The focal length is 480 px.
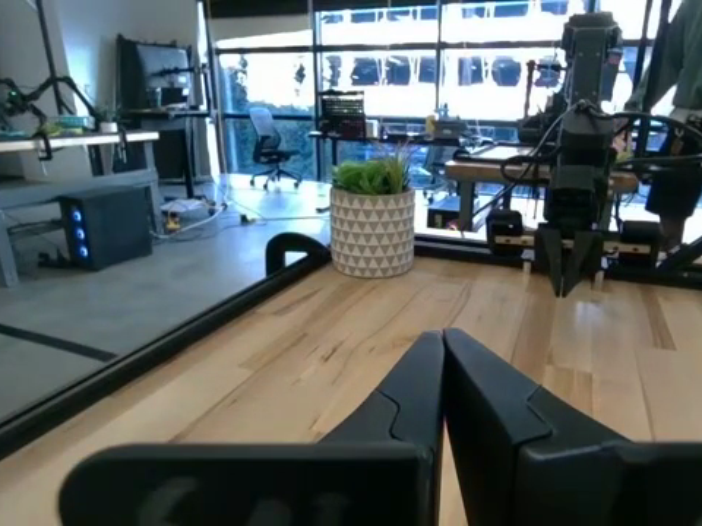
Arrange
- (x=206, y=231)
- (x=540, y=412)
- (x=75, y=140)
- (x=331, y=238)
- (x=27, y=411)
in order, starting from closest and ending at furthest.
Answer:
1. (x=540, y=412)
2. (x=27, y=411)
3. (x=331, y=238)
4. (x=75, y=140)
5. (x=206, y=231)

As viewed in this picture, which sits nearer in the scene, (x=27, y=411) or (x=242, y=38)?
(x=27, y=411)

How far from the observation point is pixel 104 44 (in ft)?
13.20

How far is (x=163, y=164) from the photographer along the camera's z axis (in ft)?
15.05

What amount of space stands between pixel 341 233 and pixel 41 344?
2192 millimetres

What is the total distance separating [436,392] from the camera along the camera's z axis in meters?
0.07

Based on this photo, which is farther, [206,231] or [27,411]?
[206,231]

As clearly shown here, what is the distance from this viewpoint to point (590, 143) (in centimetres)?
51.2

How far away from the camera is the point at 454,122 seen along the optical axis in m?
4.08

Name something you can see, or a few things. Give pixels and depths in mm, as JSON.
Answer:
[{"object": "table", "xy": [508, 336], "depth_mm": 520}]

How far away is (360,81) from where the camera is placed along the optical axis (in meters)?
4.40

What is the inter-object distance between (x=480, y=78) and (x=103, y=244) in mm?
3191

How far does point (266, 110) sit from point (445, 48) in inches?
73.94

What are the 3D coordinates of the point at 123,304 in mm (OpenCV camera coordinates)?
(-1263, 235, 2763)

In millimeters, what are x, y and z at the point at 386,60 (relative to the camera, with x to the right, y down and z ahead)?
(329, -1819, 4250)

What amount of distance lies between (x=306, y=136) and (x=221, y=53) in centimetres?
117.6

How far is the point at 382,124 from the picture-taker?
4.44 meters

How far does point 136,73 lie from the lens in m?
4.08
